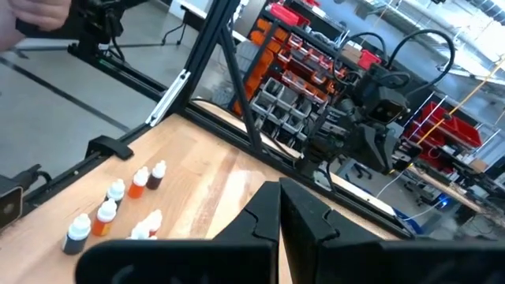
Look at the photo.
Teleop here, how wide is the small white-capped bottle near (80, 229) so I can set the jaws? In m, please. Side to side, the width of the small white-capped bottle near (80, 229) is about 0.018m.
